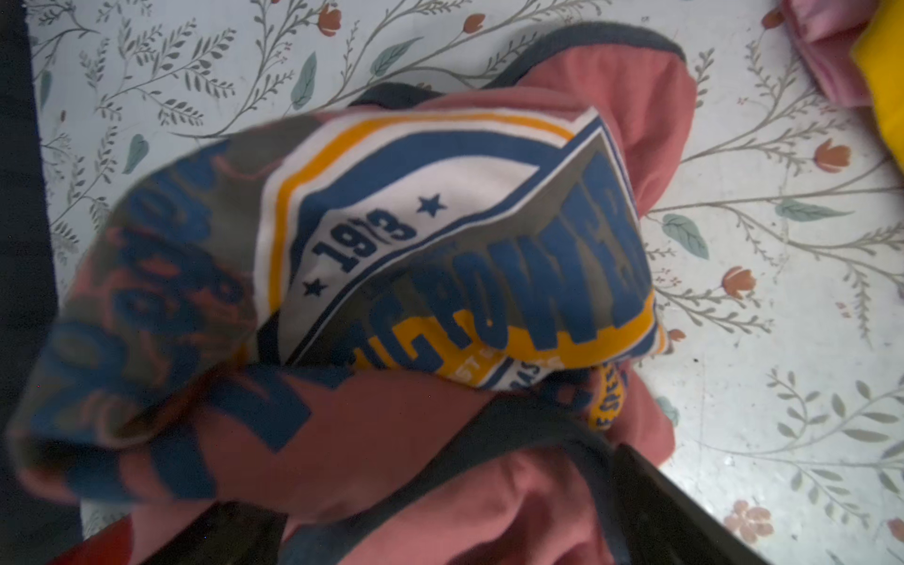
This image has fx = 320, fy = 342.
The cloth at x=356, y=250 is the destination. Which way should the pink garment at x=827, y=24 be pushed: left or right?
left
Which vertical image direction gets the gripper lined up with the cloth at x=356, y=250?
up
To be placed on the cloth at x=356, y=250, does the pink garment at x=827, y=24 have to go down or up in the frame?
down
